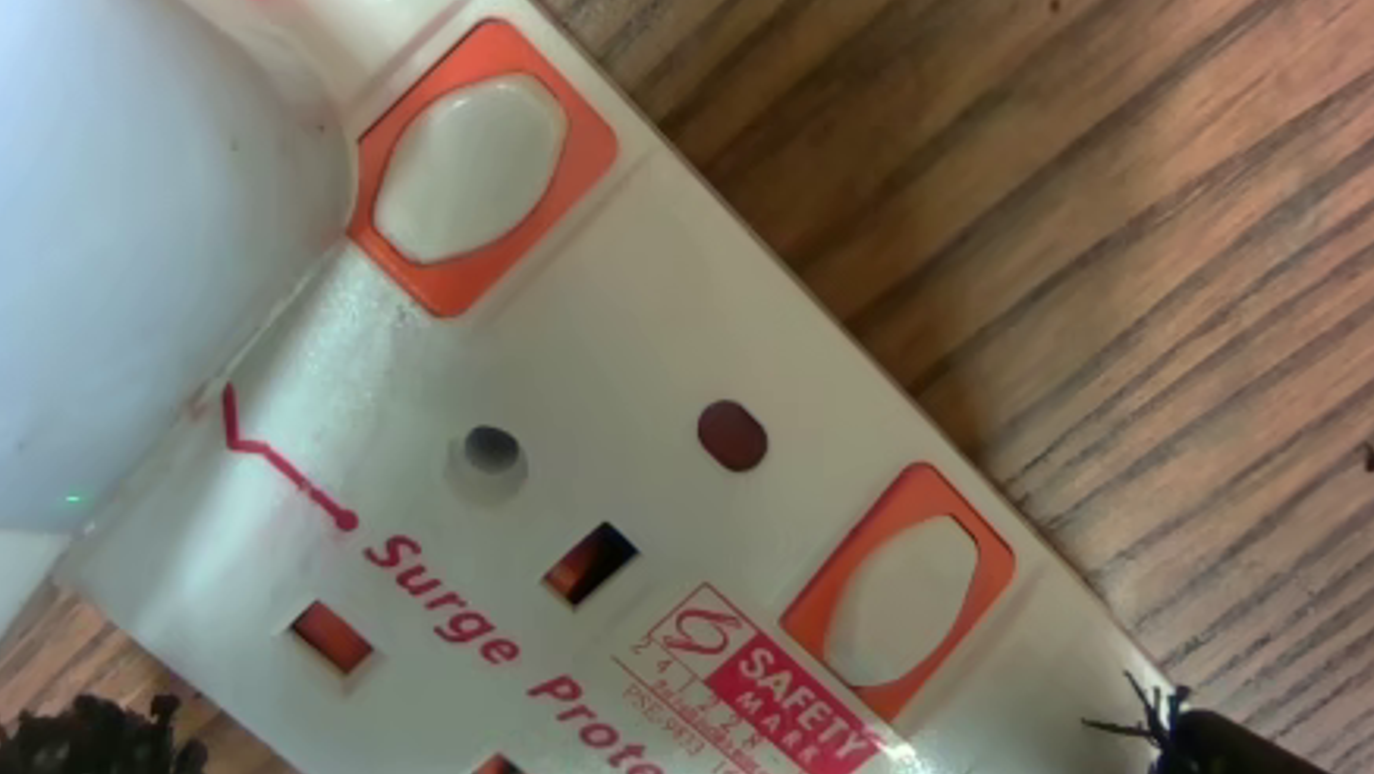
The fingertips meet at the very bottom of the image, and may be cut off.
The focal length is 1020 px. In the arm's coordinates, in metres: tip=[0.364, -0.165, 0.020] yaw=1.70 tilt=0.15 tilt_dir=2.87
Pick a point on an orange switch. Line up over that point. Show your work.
Orange switch: pixel (900, 593)
Where the gripper would land: (662, 758)
Gap right in the picture ~ 0.022 m
Gap up in the picture ~ 0.016 m
Picture right, in the arm's axes = (cos(yaw), sin(yaw)) = (cos(1.70), sin(1.70)) = (-0.129, 0.992)
Picture up, in the arm's axes = (-sin(yaw), cos(yaw)) = (-0.992, -0.129)
Move = gap right * picture right + gap up * picture up = 0.022 * (-0.129, 0.992) + 0.016 * (-0.992, -0.129) = (-0.019, 0.020) m
New position = tip + move = (0.364, -0.165) + (-0.019, 0.020) = (0.345, -0.145) m
Distance to move = sqrt((-0.019)**2 + 0.020**2) = 0.028 m
Lined up before the move (within 0.02 m)? 0.028 >= 0.02, so no
